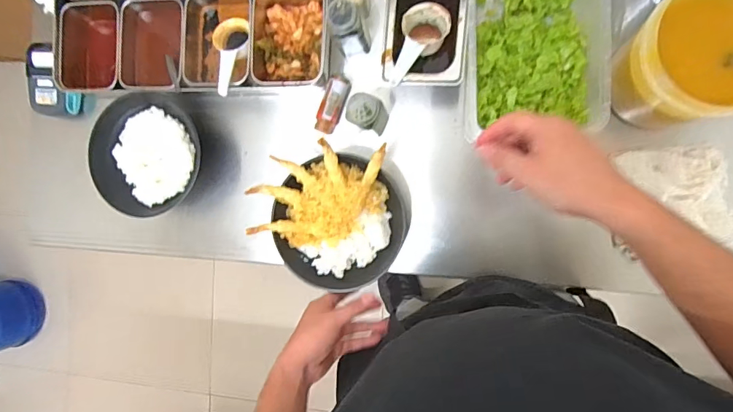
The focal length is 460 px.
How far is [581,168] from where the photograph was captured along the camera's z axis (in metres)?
0.39

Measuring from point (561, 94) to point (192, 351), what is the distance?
134.7 centimetres

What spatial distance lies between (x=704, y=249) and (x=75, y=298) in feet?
5.65

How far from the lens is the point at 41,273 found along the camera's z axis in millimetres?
1455

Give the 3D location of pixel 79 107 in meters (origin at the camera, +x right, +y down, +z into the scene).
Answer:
(-0.463, -0.158, 0.714)

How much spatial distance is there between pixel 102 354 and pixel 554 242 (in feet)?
4.89

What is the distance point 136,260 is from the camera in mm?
1335

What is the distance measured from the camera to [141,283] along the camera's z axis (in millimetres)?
1363

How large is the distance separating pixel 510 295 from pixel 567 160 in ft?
0.54

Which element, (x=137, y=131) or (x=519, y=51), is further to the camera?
(x=137, y=131)

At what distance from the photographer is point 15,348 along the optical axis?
4.669 feet

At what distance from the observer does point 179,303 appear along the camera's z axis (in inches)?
56.46

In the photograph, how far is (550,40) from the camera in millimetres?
600

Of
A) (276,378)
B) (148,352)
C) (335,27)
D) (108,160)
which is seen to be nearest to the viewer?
(276,378)

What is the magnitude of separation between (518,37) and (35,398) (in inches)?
72.74

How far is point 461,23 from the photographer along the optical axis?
1.919ft

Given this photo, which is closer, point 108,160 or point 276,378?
point 276,378

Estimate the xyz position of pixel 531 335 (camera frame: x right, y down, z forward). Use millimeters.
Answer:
(127, 100, 357)

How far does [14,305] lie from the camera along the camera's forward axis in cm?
139.7

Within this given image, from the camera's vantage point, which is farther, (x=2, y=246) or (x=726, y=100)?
(x=2, y=246)

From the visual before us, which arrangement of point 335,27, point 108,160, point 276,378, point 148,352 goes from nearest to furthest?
1. point 276,378
2. point 335,27
3. point 108,160
4. point 148,352

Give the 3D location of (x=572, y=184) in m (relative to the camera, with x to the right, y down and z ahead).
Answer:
(0.169, -0.017, 0.391)

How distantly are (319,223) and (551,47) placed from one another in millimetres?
370
